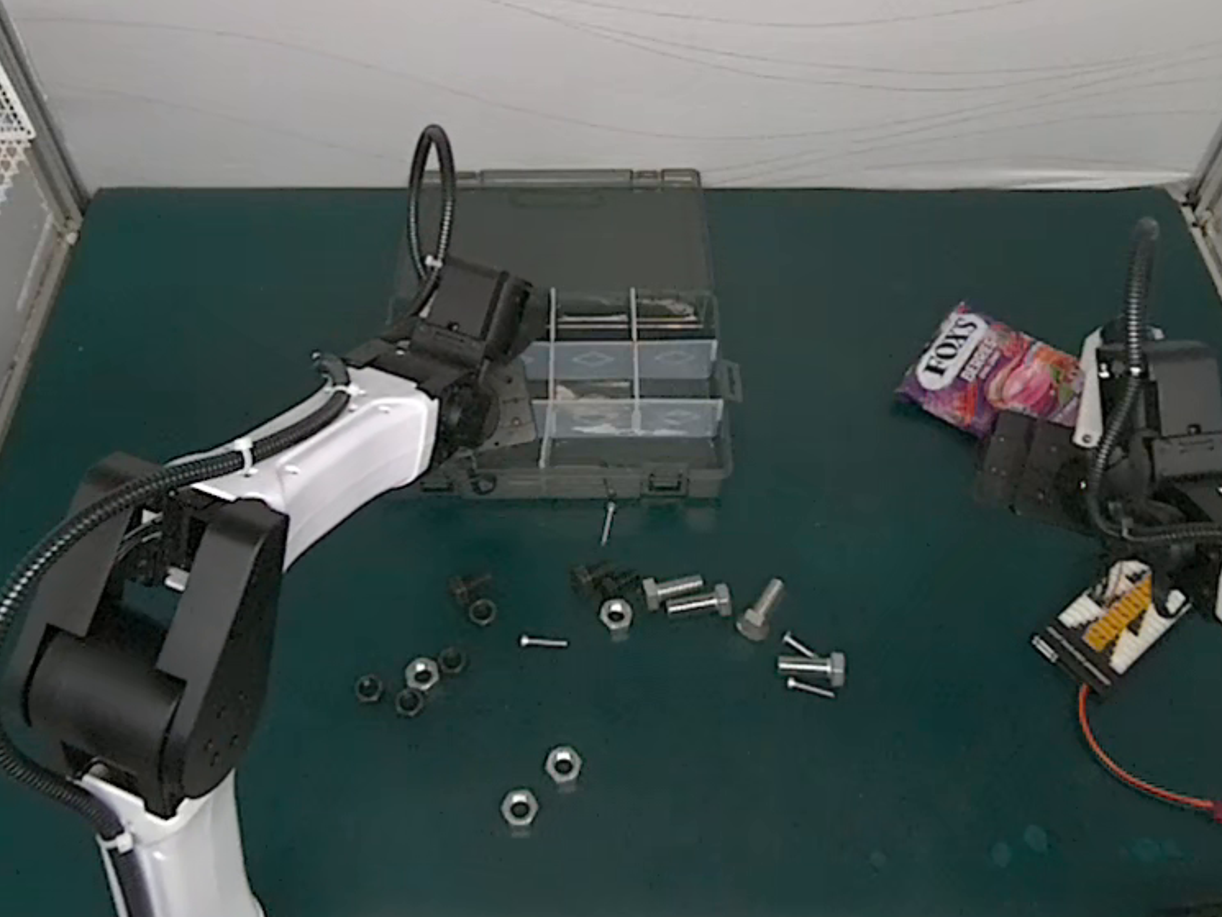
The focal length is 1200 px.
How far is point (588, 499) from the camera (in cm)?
101.9
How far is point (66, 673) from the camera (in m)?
0.506
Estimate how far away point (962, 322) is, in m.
1.115
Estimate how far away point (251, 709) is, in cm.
53.3
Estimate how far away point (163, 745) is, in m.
0.490
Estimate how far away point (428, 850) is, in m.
0.852
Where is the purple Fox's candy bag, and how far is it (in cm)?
(976, 369), 106.8 cm
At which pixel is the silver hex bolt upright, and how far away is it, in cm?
(752, 624), 92.7 cm
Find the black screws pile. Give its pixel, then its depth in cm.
(601, 574), 95.6 cm
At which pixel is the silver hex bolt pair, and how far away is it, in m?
(801, 665), 0.918 m
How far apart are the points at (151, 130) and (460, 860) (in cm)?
75.5
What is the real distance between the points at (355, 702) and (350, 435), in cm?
35.6
